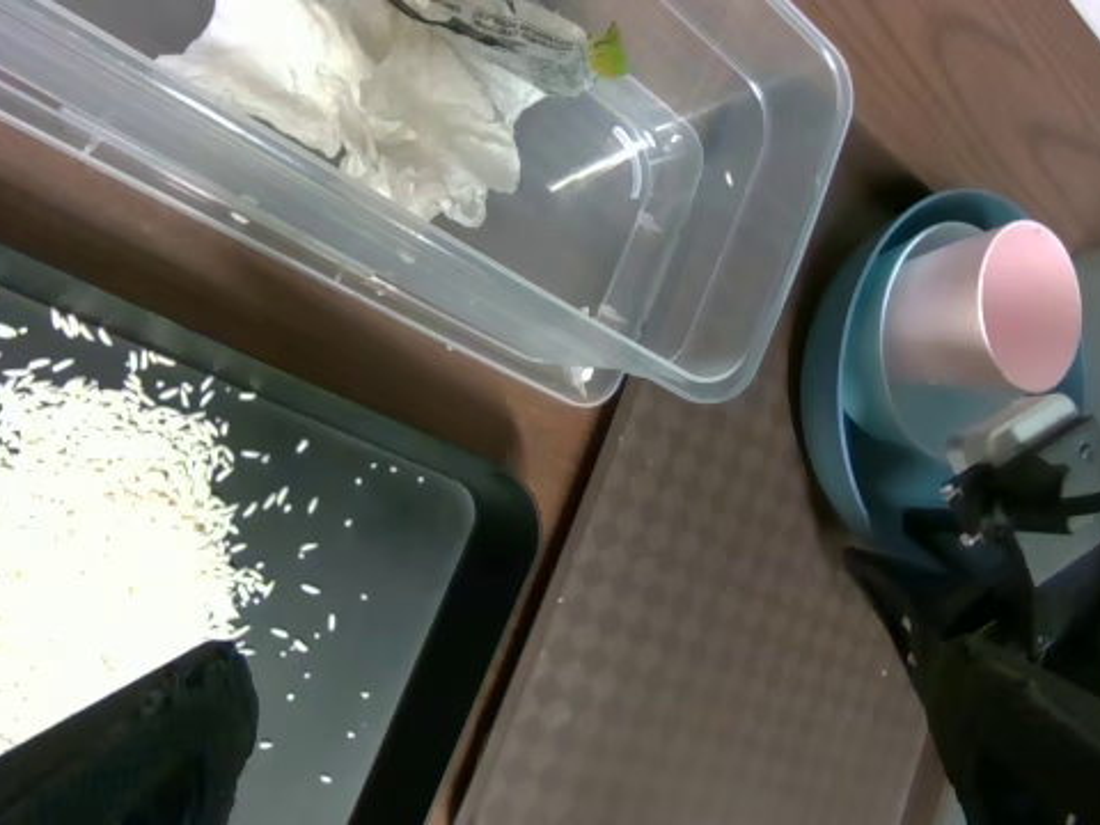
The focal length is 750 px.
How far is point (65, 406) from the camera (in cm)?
23.2
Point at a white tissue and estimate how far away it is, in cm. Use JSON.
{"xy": [358, 79], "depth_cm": 23.6}
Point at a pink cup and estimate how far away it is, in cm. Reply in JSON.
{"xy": [984, 312], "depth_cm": 31.7}
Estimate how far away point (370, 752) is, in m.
0.283
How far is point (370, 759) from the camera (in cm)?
28.3
